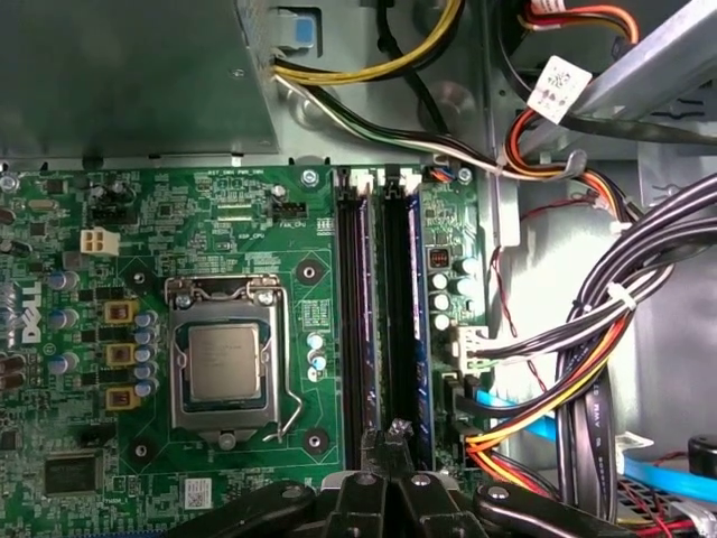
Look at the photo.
The real width of the processor is roughly 0.031m.
The picture puts the power supply at a depth of 0.139m.
Measured point to point, the processor @ column 225, row 363 and the power supply @ column 136, row 79 are 0.114m apart.
